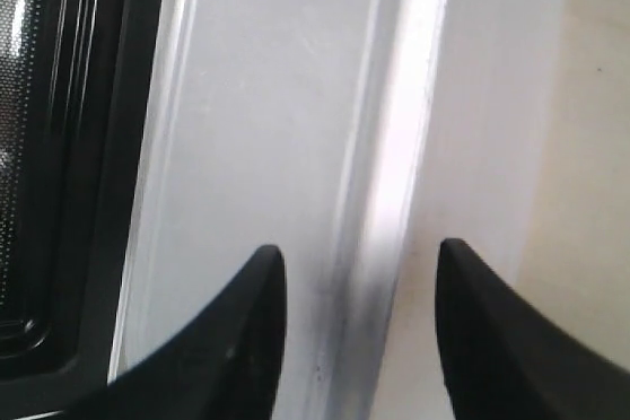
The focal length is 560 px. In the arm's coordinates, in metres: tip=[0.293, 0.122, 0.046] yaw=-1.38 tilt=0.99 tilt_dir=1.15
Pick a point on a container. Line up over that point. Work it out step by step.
Container: pixel (272, 88)
Spot straight below the gripper: (356, 280)
Offset right in the image ≈ -0.034 m
Offset up in the image ≈ 0.048 m
Image right, in the arm's axes = (cos(yaw), sin(yaw)) = (cos(-1.38), sin(-1.38)) = (0.190, -0.982)
Image up, in the arm's axes = (-sin(yaw), cos(yaw)) = (0.982, 0.190)
Move = offset right × image right + offset up × image up = -0.034 × (0.190, -0.982) + 0.048 × (0.982, 0.190) = (0.041, 0.043) m
Goal = tip + move = (0.293, 0.122) + (0.041, 0.043) = (0.334, 0.165) m
Distance to move = √(0.041² + 0.043²) = 0.059 m
Lined up to begin with (within 0.02 m)? 0.059 ≥ 0.02, so no
